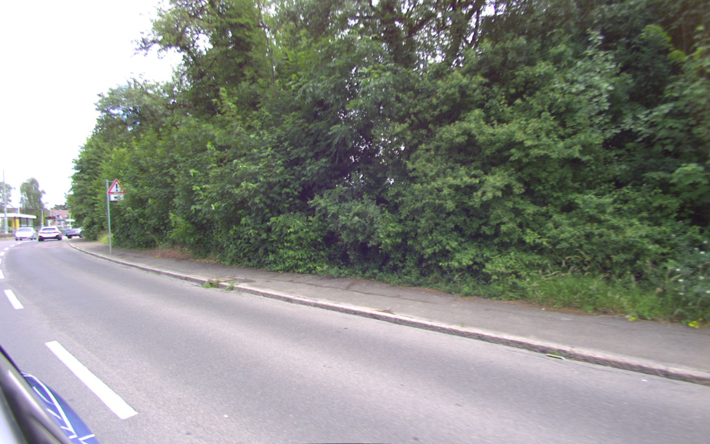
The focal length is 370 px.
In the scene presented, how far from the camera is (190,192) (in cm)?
1297

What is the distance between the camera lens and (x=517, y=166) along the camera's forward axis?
22.6ft

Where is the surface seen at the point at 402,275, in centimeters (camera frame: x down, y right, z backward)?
(120, 119, -834)

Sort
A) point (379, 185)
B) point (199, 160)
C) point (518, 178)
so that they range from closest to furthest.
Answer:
1. point (518, 178)
2. point (379, 185)
3. point (199, 160)

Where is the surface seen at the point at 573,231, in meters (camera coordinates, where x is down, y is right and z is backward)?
(0.16, 3.62, -5.97)

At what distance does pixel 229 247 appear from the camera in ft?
40.1

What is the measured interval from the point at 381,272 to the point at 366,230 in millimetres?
1057

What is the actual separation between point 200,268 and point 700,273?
11635 millimetres

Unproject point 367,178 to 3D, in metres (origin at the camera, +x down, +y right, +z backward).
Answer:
(-1.06, 0.45, -9.52)

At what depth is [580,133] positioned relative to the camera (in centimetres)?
627

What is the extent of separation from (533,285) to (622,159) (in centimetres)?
278

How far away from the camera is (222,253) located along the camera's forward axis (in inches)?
516

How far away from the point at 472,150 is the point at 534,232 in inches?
80.3

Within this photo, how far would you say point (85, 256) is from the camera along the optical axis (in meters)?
19.3

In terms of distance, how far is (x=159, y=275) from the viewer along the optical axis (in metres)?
11.1

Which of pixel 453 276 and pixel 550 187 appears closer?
pixel 550 187

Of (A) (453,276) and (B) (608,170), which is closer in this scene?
(B) (608,170)

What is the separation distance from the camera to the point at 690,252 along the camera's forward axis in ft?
17.5

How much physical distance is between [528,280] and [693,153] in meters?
3.97

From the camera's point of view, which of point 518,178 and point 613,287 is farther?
point 518,178

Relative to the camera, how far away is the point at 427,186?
7338 millimetres

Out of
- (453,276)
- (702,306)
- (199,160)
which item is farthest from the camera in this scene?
(199,160)

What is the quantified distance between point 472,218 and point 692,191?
3252mm
